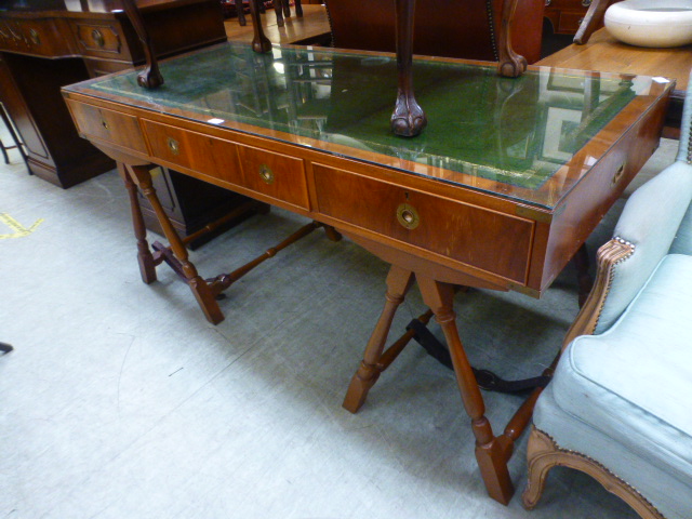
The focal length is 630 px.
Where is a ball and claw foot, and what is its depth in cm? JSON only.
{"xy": [408, 117], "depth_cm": 128.5}
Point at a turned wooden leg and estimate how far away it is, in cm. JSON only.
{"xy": [470, 394], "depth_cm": 147.3}
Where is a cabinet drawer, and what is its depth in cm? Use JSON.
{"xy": [429, 221], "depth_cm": 120.8}
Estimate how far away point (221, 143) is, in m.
1.486
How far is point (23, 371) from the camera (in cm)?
208.3
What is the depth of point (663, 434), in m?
1.156
